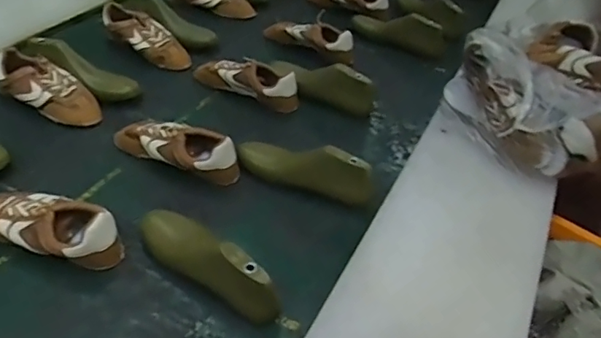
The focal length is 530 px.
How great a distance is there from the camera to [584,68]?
2.910ft

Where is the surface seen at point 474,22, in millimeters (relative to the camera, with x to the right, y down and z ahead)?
(432, -363, 1296)

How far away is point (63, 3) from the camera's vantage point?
1260 millimetres

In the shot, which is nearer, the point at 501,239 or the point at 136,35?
the point at 501,239

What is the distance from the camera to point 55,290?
0.712 meters

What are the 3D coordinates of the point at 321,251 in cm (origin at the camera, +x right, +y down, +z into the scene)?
(3.3, 12.9, 82.3)

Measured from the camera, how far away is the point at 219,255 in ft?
2.168

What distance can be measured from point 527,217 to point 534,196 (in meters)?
0.084

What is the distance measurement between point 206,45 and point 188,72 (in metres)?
0.103

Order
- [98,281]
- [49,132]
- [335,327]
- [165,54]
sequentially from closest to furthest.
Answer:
1. [335,327]
2. [98,281]
3. [49,132]
4. [165,54]

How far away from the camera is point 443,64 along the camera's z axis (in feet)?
4.012

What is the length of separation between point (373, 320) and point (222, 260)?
0.200 m

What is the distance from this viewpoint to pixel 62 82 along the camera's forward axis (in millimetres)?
987

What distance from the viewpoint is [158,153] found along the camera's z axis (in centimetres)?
86.6

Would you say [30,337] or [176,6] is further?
[176,6]

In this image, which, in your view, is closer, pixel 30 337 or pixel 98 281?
pixel 30 337

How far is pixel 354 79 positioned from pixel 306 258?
388mm

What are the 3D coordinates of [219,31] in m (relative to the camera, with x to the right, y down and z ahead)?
(-0.212, -0.364, 1.395)

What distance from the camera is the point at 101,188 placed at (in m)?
0.854

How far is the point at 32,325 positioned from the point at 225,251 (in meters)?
0.262

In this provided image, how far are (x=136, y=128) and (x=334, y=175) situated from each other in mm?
353

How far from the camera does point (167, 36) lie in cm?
115.7

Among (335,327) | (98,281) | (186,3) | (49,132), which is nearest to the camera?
(335,327)
